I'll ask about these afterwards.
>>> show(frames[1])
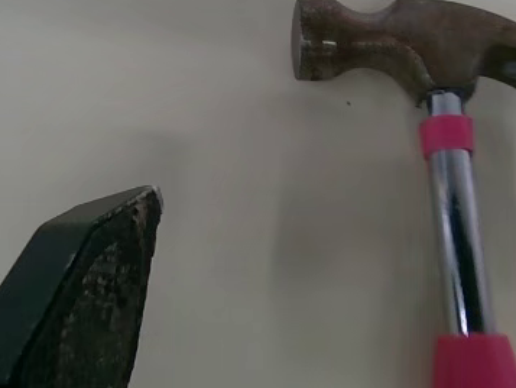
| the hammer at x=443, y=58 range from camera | 12.2 cm. |
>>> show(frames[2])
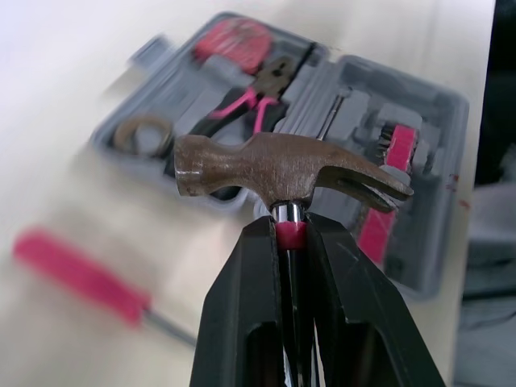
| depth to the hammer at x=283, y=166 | 10.0 cm. |
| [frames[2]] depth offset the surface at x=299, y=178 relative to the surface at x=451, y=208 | -10.6 cm. |
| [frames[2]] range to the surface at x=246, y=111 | 24.2 cm. |
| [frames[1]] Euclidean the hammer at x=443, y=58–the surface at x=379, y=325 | 6.0 cm. |
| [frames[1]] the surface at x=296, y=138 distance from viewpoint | 13.2 cm. |
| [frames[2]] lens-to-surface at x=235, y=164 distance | 10.2 cm. |
